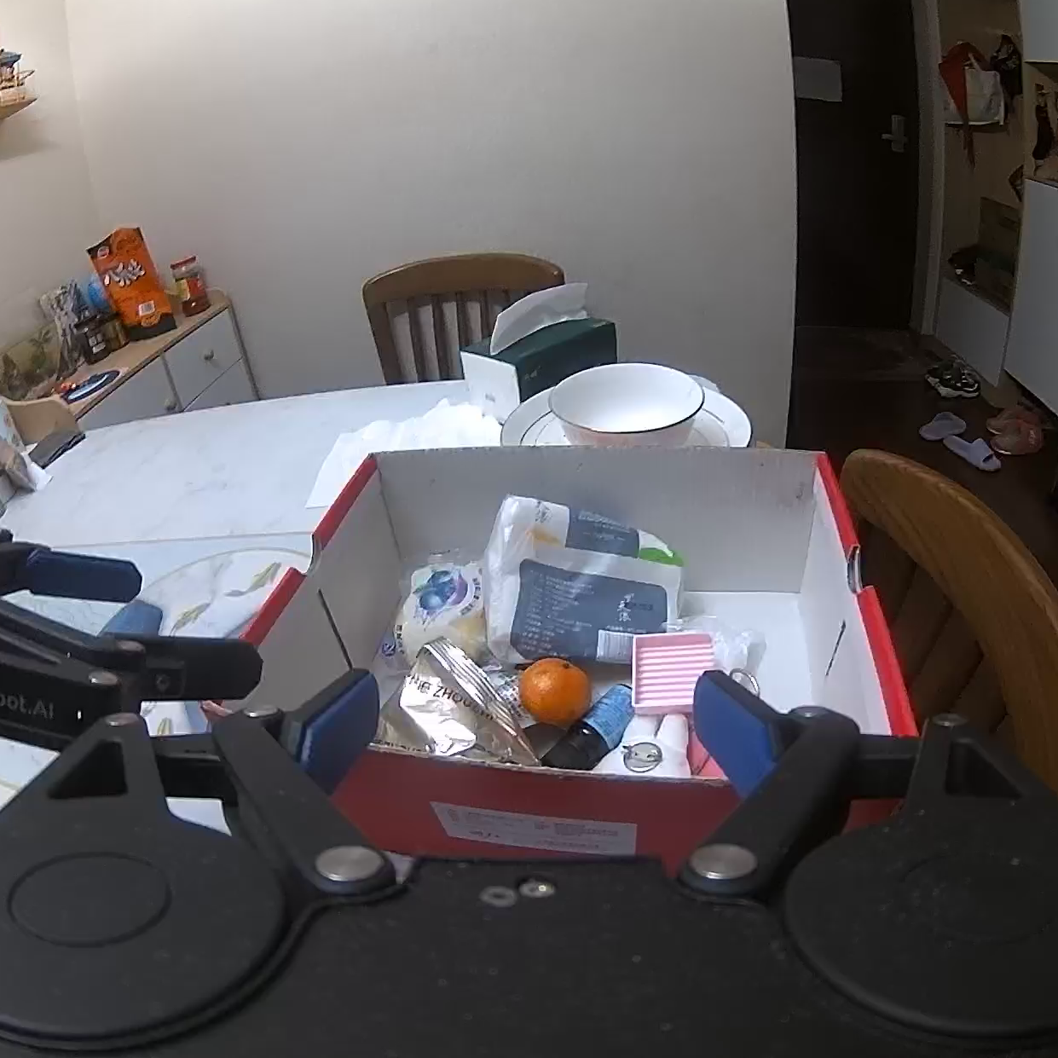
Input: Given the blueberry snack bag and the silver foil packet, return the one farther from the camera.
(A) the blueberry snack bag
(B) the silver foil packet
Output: (A) the blueberry snack bag
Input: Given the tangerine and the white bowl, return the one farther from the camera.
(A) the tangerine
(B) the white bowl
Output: (B) the white bowl
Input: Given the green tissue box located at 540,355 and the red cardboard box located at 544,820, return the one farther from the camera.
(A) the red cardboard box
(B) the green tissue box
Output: (B) the green tissue box
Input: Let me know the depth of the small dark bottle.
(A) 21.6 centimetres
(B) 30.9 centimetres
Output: (B) 30.9 centimetres
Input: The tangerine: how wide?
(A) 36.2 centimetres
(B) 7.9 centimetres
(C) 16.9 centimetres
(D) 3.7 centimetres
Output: (D) 3.7 centimetres
